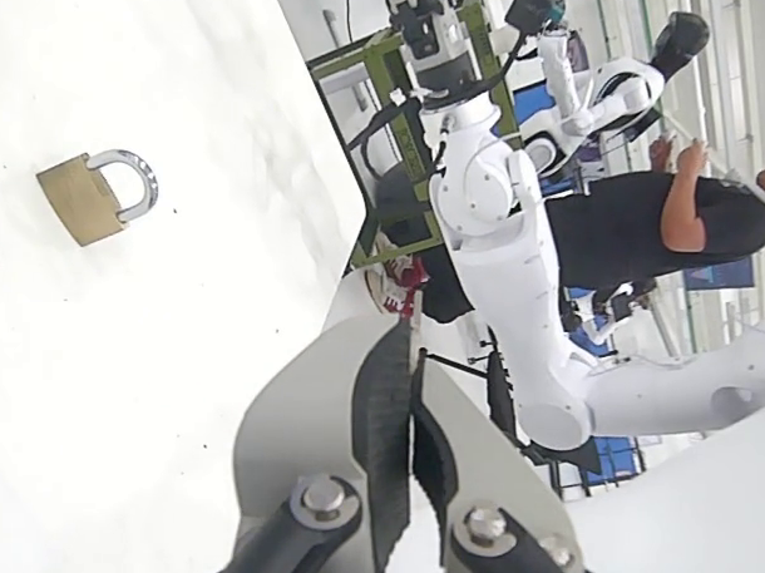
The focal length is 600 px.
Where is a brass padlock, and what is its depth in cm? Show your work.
Position in the image: (77, 189)
Edges: (85, 156), (121, 229)
Span in pixels = √((121 - 85)² + (229 - 156)²) = 81 px
True span ≈ 4.1 cm
Depth = focal length × true span / span in pixels = 600 × 4.1 / 81 = 30.4 cm
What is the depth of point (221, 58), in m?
0.547
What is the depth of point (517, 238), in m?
0.640
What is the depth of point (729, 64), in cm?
529.1
